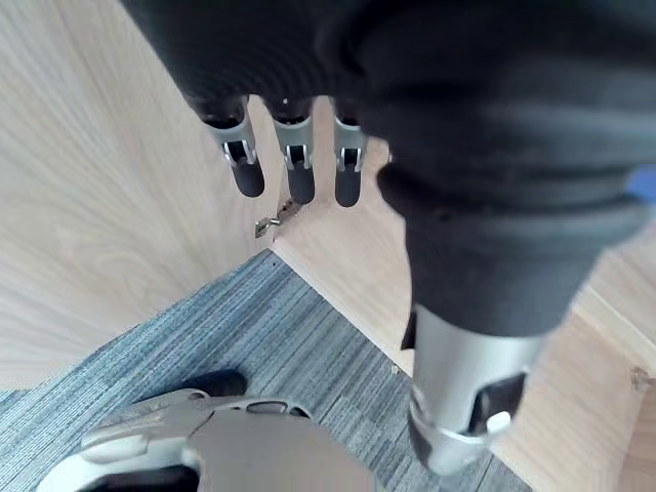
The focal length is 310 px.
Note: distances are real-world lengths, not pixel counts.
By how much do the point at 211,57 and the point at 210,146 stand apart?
21.5 cm

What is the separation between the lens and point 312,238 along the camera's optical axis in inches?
24.24

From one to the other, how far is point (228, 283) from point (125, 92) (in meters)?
0.47

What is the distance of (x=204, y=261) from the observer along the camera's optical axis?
0.46 m

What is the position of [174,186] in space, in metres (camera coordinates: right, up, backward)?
(-0.142, 0.060, -0.270)

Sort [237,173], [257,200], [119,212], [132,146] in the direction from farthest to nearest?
[257,200] → [119,212] → [132,146] → [237,173]

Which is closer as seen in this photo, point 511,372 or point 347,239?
point 511,372

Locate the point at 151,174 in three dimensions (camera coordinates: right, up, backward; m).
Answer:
(-0.143, 0.062, -0.239)

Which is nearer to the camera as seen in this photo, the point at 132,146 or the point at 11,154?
the point at 11,154

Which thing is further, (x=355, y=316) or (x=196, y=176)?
(x=355, y=316)

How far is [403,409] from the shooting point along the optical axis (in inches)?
24.19

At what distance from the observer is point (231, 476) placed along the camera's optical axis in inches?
4.16

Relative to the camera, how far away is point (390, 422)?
600mm

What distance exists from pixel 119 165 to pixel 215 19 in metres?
0.21

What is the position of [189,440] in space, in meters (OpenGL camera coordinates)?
(-0.059, -0.073, -0.124)

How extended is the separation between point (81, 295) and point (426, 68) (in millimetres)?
401

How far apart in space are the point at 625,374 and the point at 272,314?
0.78 m

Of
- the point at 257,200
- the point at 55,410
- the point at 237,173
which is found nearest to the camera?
the point at 237,173

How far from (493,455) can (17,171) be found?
2.635 feet

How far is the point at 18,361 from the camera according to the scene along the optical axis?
354 mm

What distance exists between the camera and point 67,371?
1.668 ft

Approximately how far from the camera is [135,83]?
0.570 ft

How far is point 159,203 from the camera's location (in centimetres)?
27.6
